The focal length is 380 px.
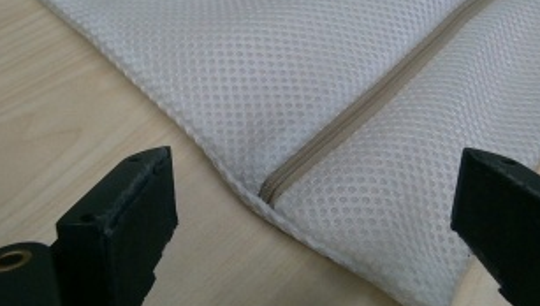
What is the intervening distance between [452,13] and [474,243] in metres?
0.168

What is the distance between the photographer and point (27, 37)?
0.625 ft

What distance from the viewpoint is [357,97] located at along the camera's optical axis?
0.580ft

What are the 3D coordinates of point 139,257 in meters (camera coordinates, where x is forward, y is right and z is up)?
(0.075, -0.025, -0.020)

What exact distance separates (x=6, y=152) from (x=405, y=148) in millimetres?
166

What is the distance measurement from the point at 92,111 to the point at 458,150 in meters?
0.161

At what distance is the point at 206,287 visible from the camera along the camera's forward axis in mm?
133

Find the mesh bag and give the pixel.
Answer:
[366,85]

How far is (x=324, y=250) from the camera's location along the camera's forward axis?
0.459 ft

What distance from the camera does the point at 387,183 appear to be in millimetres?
154

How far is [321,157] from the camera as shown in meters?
0.160

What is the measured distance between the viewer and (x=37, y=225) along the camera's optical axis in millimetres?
142

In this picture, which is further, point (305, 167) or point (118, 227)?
point (305, 167)

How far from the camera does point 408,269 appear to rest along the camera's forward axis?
137 mm

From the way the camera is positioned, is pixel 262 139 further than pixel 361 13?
No

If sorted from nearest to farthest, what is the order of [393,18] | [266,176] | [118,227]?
[118,227] < [266,176] < [393,18]

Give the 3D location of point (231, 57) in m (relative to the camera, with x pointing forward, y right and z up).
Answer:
(0.187, -0.019, 0.047)

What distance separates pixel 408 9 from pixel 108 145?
0.172 m
